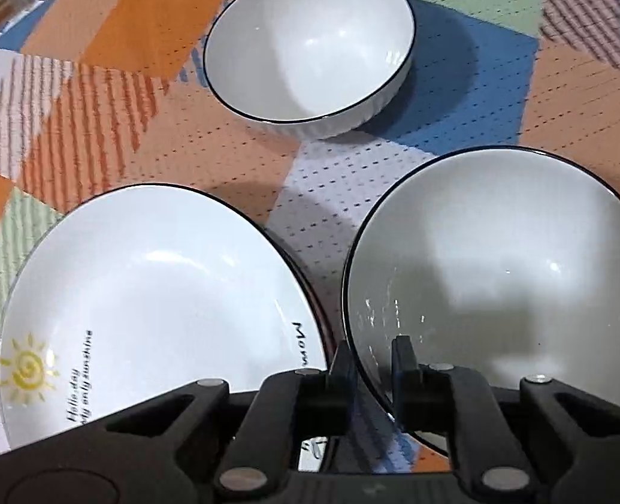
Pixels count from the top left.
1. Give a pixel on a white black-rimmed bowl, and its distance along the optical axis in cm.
(510, 288), 18.8 centimeters
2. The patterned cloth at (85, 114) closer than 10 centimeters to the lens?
No.
